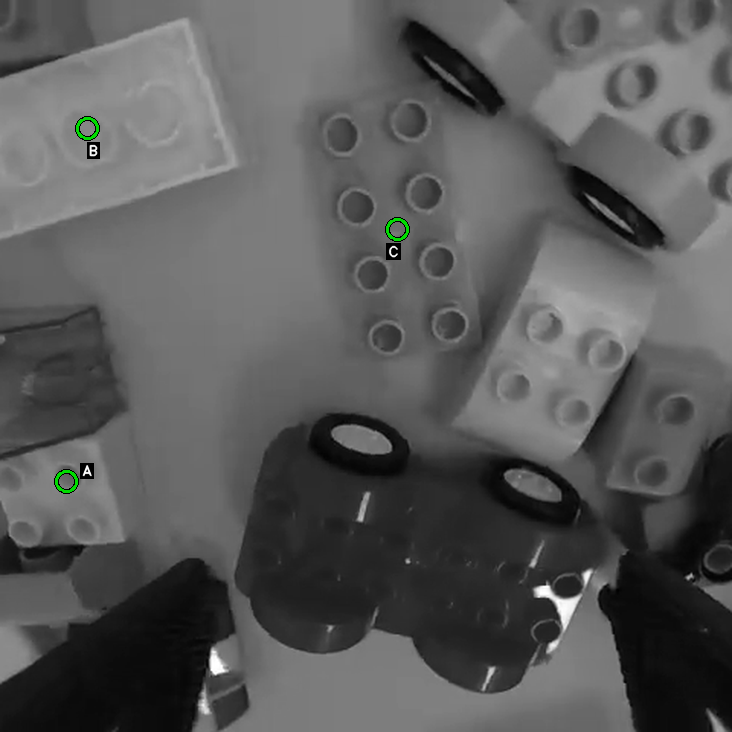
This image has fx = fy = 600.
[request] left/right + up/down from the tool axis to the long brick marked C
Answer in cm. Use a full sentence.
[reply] The in-plane displacement between the gripper axis and the long brick marked C amounts to 0.4cm to the left and 4.0cm up.
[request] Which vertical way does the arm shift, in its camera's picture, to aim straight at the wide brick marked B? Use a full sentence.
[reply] For the jaws to point directly at the wide brick marked B, the camera frame direction is up.
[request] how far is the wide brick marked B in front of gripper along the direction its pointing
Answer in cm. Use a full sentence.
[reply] In the gripper's forward direction, the gap from the tips to the wide brick marked B measures 7.8cm.
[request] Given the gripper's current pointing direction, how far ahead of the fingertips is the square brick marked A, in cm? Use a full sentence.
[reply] The forward offset of the square brick marked A from the gripper's fingertips along the gripper's axis is 6.1cm.
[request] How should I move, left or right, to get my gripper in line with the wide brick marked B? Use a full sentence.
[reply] Measured against the claw, the wide brick marked B lies left.
